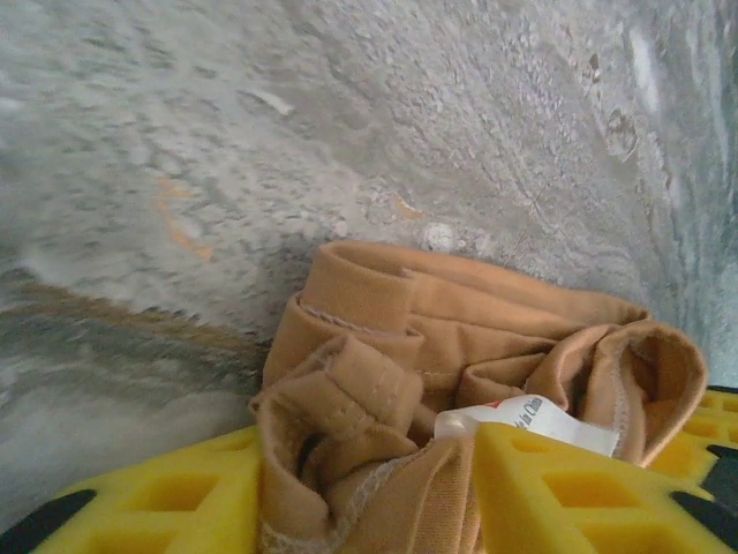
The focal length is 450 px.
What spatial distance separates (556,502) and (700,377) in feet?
0.39

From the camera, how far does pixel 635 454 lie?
0.13 m

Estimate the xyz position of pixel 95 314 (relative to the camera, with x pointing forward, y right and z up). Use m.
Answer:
(0.075, -0.047, -0.006)

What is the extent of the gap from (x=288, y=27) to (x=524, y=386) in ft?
0.34

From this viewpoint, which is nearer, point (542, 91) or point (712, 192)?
point (542, 91)

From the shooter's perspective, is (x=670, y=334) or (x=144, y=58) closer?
(x=144, y=58)

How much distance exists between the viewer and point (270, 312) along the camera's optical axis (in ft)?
0.30

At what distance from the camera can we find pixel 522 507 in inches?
2.39

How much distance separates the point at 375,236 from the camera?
10.5 cm

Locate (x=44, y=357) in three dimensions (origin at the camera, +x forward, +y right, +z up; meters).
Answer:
(0.072, -0.053, -0.013)

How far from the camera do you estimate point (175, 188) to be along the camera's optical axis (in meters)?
0.08

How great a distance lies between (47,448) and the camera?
0.242ft

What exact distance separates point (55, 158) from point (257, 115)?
0.03m

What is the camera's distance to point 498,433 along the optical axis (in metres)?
0.08

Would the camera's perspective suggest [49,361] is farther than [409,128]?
No

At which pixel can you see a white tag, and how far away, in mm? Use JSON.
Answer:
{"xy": [533, 419], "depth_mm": 103}

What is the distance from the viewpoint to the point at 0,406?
0.07 metres

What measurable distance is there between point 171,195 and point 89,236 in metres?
0.01
